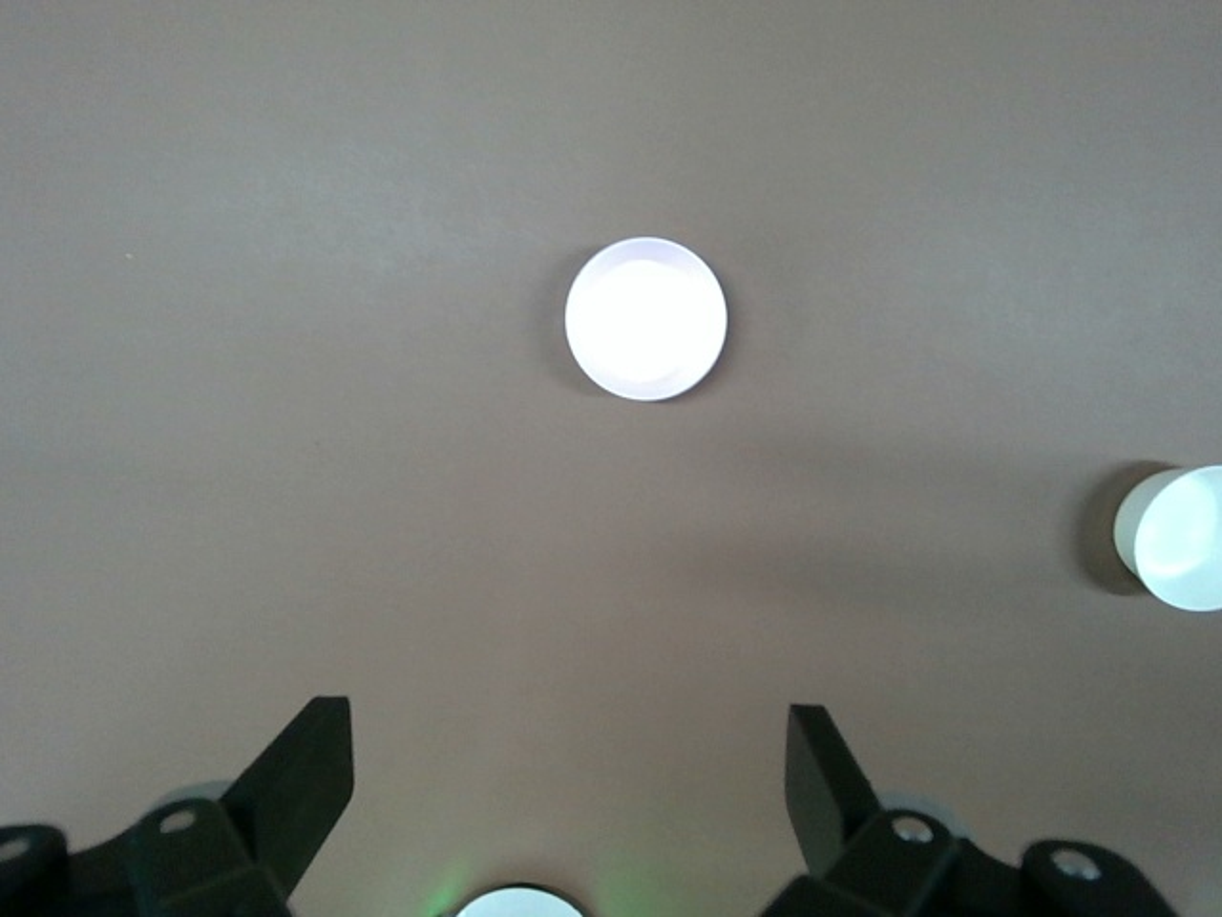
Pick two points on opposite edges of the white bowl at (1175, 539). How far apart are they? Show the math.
Real size ≈ 10.6 cm
Opposite edges: (1166, 469), (1166, 602)
Apparent size = 602 − 469 = 133 px
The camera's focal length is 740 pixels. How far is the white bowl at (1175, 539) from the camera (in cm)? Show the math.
Distance from the camera = focal length × real size / apparent size = 740 × 10.6 / 133 = 59.0 cm
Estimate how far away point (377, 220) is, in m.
0.584
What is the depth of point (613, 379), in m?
0.588
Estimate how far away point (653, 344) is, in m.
0.591
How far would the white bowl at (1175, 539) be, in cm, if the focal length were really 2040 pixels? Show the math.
Distance from the camera = focal length × real size / apparent size = 2040 × 10.6 / 133 = 162.6 cm
